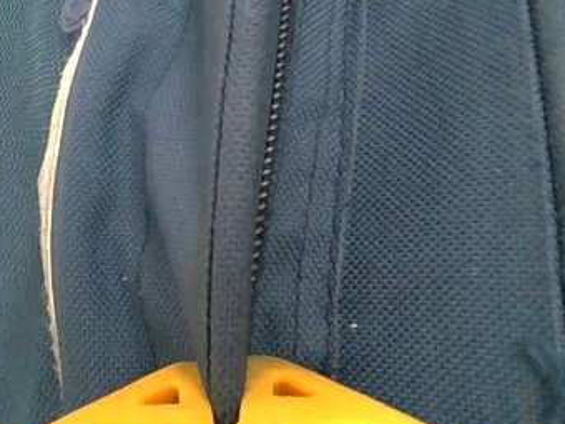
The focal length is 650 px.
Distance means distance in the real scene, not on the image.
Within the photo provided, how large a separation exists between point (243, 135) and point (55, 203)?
4.5 cm

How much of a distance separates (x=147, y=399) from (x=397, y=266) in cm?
4.9

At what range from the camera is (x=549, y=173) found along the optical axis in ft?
0.367

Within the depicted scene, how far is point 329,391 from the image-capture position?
0.082 meters

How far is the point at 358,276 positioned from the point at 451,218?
0.72 inches

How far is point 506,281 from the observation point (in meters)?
0.107

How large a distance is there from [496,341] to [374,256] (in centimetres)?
2.2

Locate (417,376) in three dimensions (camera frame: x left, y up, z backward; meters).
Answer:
(-0.021, -0.025, -0.105)

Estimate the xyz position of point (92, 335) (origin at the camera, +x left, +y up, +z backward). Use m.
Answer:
(0.033, -0.021, -0.111)

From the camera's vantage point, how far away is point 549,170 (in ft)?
0.367

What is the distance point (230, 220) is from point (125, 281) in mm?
36

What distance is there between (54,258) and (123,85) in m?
0.034

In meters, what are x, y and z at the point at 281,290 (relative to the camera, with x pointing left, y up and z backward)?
(0.000, -0.012, -0.105)

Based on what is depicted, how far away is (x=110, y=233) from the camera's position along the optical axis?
0.115m

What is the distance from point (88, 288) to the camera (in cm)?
11.2

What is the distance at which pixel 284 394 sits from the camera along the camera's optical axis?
8.3 cm

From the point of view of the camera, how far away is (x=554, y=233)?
109 millimetres

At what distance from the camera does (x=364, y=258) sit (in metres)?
0.113
